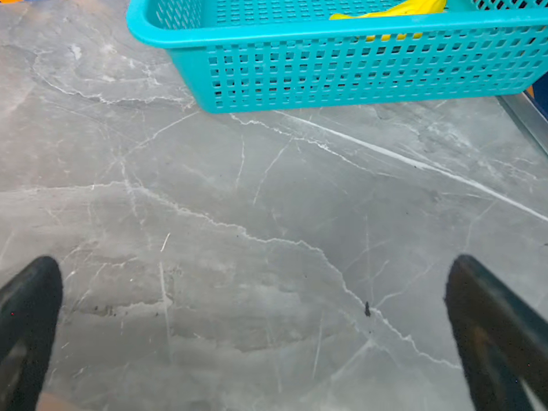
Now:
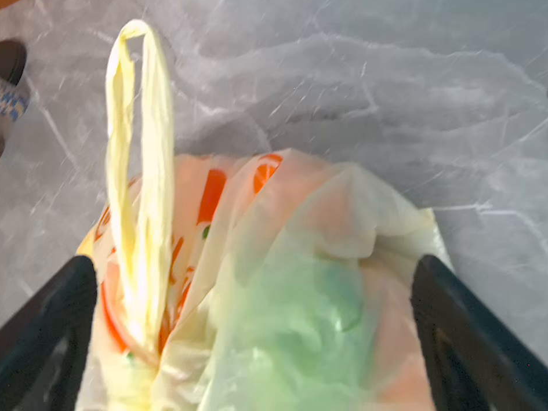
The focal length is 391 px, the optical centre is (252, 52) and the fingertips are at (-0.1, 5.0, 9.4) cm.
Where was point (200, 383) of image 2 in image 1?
out of view
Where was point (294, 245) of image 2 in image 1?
out of view
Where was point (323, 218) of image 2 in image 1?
out of view
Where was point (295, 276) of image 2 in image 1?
out of view
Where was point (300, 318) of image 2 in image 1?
out of view
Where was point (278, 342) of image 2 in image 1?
out of view
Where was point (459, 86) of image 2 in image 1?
[273, 286]
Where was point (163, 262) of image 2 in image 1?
out of view
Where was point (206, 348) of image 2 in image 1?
out of view
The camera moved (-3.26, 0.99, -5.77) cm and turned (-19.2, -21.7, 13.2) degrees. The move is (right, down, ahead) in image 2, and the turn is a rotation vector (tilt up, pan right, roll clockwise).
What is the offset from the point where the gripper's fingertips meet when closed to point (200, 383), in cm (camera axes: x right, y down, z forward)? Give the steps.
Match in image 1: out of view, so can't triangulate
Estimated depth ~ 17.0 cm
Right of the camera ~ -2.3 cm
Down from the camera ~ 13.5 cm
Offset = (right, down, depth) - fingertips = (-2.3, 13.5, 17.0) - (-0.1, 5.0, 9.4) = (-2.2, 8.5, 7.6) cm
Would closing now pinch that exact spot? no
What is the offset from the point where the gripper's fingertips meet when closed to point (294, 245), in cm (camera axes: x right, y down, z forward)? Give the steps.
Match in image 1: out of view, so can't triangulate
Estimated depth ~ 19.3 cm
Right of the camera ~ 2.1 cm
Down from the camera ~ 9.0 cm
Offset = (right, down, depth) - fingertips = (2.1, 9.0, 19.3) - (-0.1, 5.0, 9.4) = (2.2, 4.0, 9.9) cm
Would closing now pinch that exact spot? no
